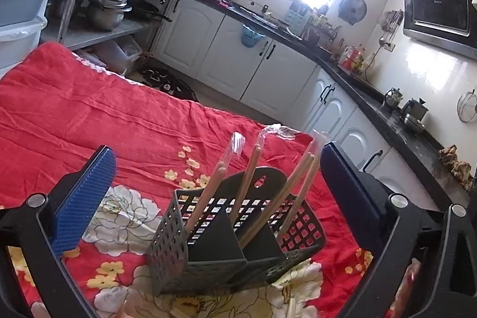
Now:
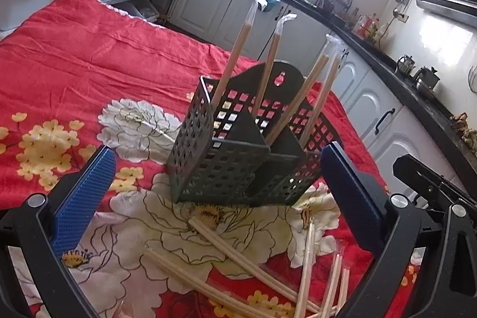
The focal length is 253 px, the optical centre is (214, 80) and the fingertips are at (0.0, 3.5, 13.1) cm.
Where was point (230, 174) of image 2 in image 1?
[208, 276]
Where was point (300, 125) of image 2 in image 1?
[281, 212]
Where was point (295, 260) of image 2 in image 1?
out of view
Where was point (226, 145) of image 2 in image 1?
[202, 264]
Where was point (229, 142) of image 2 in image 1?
[205, 262]
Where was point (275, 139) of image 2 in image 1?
[254, 235]
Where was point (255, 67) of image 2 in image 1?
[234, 175]
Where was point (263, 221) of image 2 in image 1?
[243, 305]
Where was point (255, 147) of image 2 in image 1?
[232, 261]
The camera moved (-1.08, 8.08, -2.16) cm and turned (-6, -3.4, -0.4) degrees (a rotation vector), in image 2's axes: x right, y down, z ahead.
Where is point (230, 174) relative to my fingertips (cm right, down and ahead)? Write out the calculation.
Match in image 1: (208, 276)
Lens distortion: too large to triangulate
Depth ≈ 22.9 cm
Right of the camera ≈ 1.5 cm
Down from the camera ≈ 9.0 cm
From the fingertips = (right, down, depth) − fingertips = (1.5, 9.0, 22.9) − (0.0, 3.5, 13.1) = (1.5, 5.5, 9.8) cm
Between the fingers? no
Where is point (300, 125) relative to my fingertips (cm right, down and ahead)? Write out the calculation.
Match in image 1: (281, 212)
Lens distortion: too large to triangulate
Depth ≈ 31.6 cm
Right of the camera ≈ 11.3 cm
Down from the camera ≈ 5.8 cm
From the fingertips = (right, down, depth) − fingertips = (11.3, 5.8, 31.6) − (0.0, 3.5, 13.1) = (11.3, 2.3, 18.5) cm
Between the fingers? no
